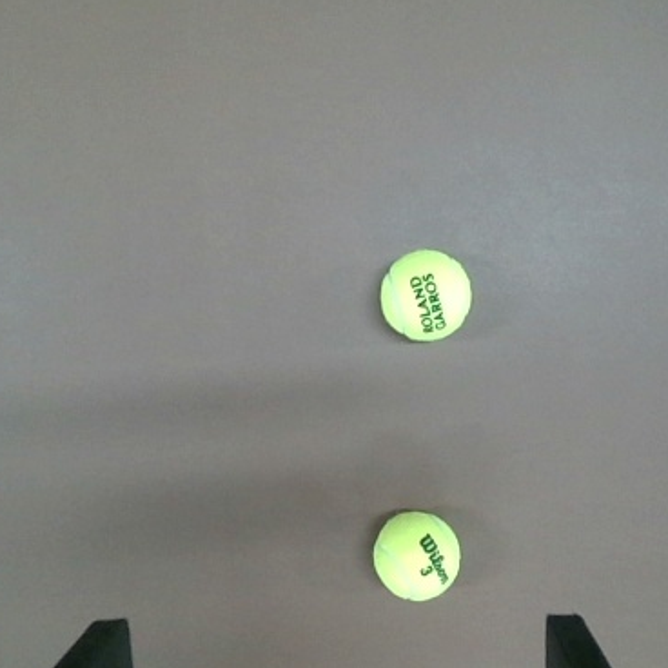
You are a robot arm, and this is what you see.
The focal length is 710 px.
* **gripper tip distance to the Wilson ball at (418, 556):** 36.9 centimeters.
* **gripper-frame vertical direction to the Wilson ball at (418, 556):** Down.
